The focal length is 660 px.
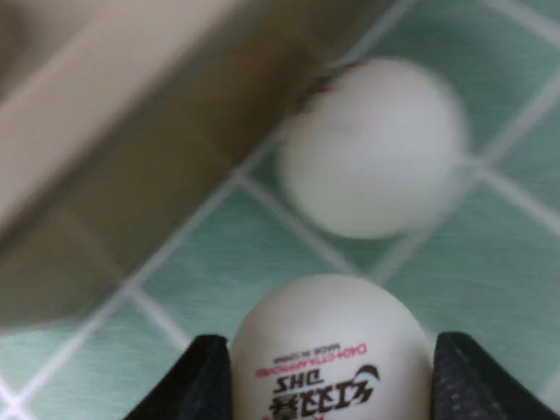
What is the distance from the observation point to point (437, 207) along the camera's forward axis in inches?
6.70

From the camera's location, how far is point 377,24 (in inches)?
7.60

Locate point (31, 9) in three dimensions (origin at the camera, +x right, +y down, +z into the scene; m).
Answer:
(-0.082, -0.066, 0.223)

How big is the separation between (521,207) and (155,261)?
0.099 metres

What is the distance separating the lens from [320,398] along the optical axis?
0.101m

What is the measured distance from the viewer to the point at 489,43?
183mm

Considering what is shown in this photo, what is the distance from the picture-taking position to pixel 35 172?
0.305ft

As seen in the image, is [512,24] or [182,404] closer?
[182,404]

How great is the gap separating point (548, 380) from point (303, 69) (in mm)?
98

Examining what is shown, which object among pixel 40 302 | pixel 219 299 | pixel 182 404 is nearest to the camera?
pixel 182 404

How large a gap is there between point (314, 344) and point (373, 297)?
1.4 cm

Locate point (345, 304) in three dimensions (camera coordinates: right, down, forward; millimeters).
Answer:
(11, 16, 109)

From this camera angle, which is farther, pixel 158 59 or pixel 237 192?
pixel 237 192

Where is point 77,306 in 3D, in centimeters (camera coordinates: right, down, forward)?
(-5.3, 2.5, 17.5)

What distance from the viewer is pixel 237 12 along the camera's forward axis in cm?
9.9

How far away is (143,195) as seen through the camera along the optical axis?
14.6 cm

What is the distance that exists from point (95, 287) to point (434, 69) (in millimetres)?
110

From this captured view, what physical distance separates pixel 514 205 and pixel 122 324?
0.109 metres

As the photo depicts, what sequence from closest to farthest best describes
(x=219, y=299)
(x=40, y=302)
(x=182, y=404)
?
(x=182, y=404)
(x=40, y=302)
(x=219, y=299)

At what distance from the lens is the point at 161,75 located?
97 mm

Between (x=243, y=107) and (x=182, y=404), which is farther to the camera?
(x=243, y=107)

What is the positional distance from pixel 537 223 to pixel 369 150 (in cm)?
5.1

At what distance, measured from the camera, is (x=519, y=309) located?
6.27 inches
